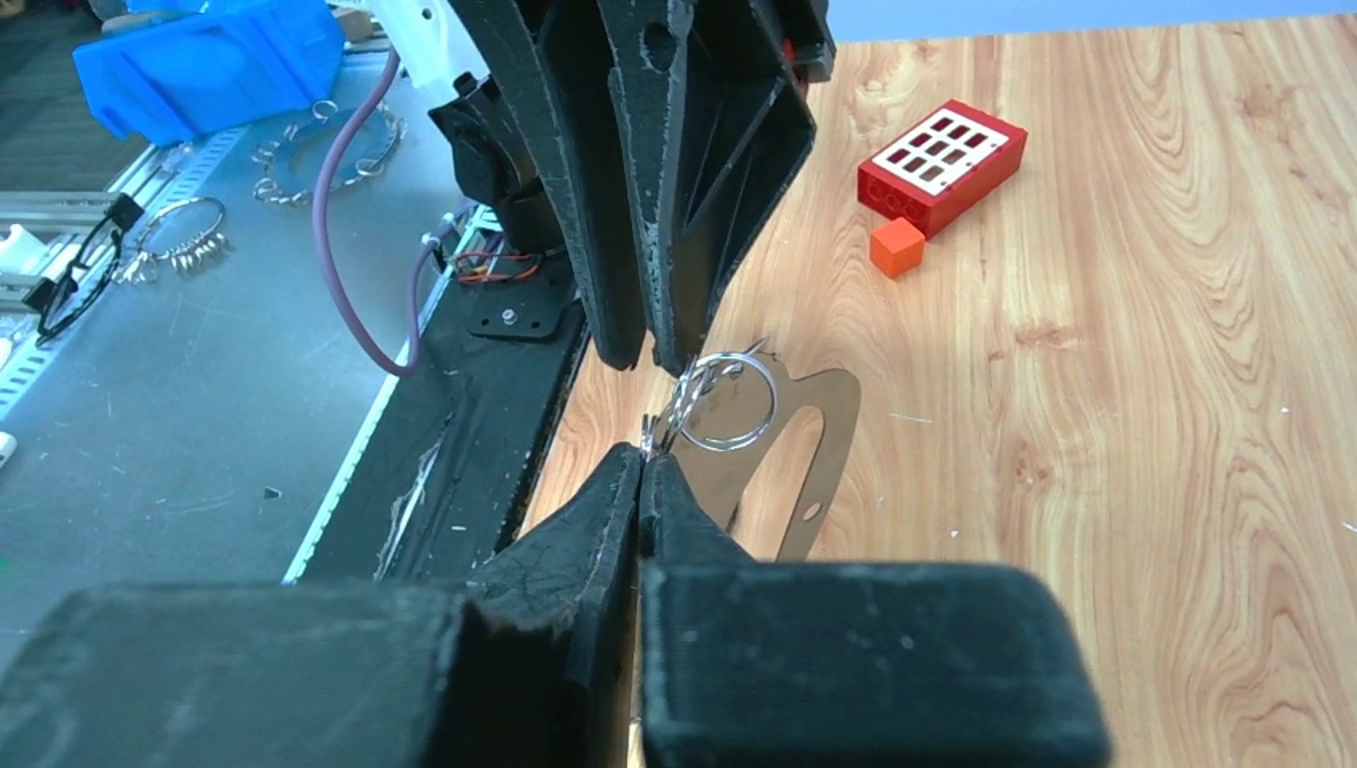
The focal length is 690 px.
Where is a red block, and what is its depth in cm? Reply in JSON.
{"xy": [954, 156], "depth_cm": 46.2}
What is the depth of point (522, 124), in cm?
16.7
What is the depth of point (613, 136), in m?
0.17
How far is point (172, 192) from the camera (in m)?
0.69
